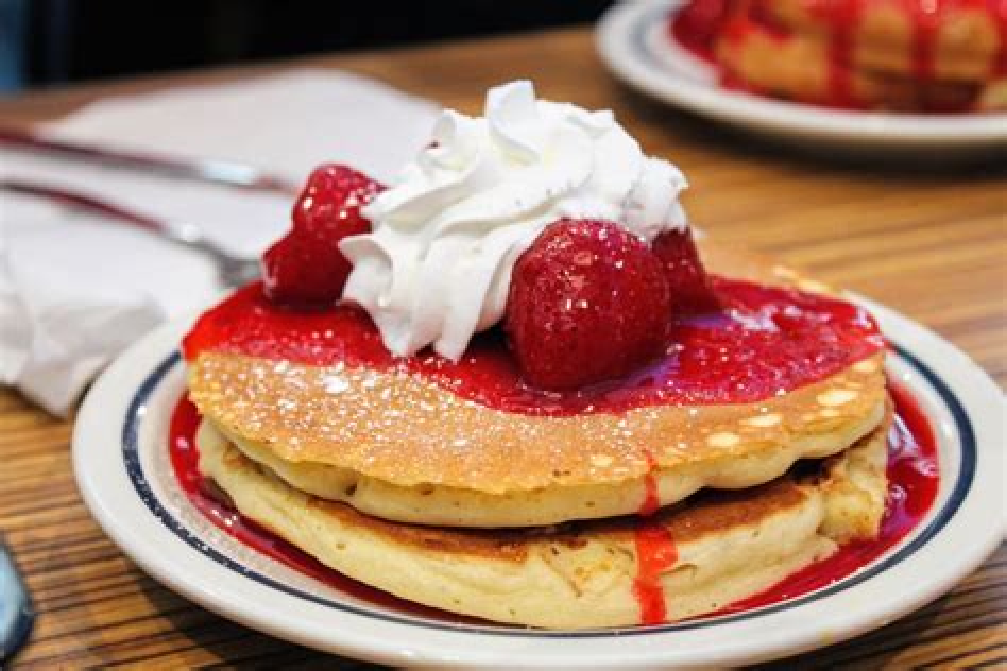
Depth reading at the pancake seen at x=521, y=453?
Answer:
42.2cm
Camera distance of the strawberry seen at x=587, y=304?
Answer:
43.7cm
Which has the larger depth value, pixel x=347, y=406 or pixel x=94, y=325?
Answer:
pixel x=94, y=325
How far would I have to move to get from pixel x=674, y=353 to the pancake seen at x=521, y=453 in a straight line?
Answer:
4.8cm
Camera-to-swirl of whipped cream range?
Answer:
46.1cm
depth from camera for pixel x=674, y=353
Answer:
45.5cm
